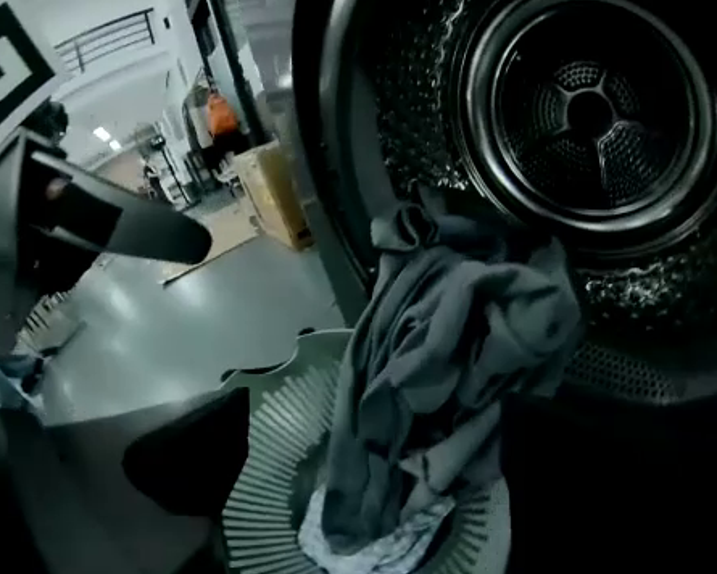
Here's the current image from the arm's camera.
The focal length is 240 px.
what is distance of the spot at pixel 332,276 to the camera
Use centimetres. 36.8cm
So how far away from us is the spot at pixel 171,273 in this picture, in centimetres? 132.1cm
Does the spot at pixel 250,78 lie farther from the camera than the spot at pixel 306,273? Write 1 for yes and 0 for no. 1
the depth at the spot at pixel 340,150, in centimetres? 20.6cm
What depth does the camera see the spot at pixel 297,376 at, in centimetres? 35.0cm
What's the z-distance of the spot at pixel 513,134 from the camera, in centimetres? 42.5cm
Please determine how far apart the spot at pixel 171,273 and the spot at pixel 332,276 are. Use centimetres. 148.3cm
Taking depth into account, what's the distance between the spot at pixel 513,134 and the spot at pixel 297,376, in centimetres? 64.6cm
